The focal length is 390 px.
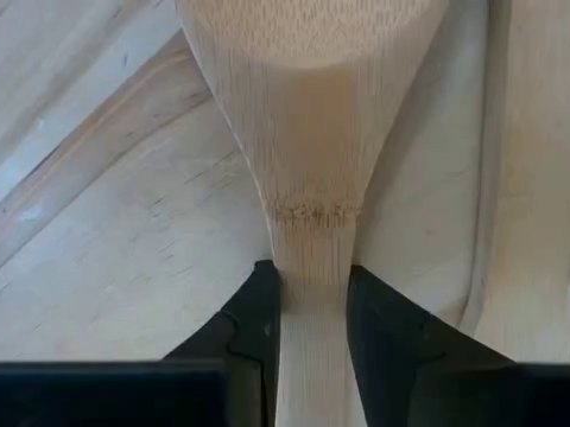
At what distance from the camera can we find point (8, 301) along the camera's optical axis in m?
0.091

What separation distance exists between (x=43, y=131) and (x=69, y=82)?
0.038ft

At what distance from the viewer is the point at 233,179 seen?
0.246ft

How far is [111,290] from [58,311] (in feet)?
0.054

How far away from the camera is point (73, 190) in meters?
0.077

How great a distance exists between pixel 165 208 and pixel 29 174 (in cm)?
2.8

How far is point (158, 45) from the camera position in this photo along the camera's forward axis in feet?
0.211

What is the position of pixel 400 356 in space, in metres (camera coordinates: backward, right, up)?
(-0.067, 0.020, -0.025)

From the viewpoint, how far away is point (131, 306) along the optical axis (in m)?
0.090

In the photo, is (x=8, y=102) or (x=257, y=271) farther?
(x=257, y=271)

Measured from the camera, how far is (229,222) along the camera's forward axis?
0.259 feet

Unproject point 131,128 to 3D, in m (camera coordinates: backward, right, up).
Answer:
(-0.071, -0.029, 0.016)

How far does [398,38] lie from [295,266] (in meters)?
0.053

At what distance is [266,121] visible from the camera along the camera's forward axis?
7.9cm

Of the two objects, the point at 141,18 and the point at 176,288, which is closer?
the point at 141,18

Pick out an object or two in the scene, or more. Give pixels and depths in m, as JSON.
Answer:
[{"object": "pale wooden spoon", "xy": [312, 119], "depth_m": 0.079}]

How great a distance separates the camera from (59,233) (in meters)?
0.081
